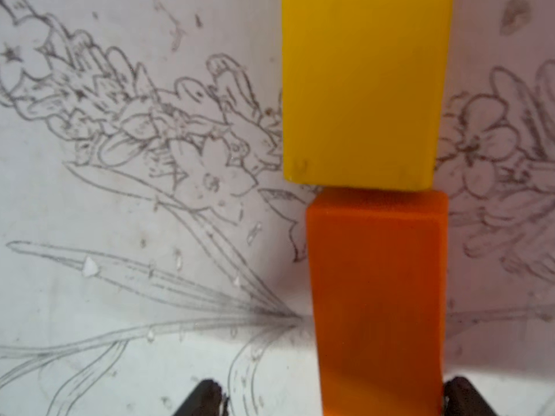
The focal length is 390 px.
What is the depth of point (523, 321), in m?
0.098
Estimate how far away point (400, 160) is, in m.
0.072
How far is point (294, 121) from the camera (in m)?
0.074
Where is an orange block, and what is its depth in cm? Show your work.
Pixel: (374, 233)
Endpoints: (318, 360), (441, 362)
Apparent span = sqrt((441 - 318)**2 + (362 - 360)**2) = 123 px
Real span ~ 2.6 cm
Depth = focal length * real span / apparent span = 390 * 2.6 / 123 = 8.2 cm
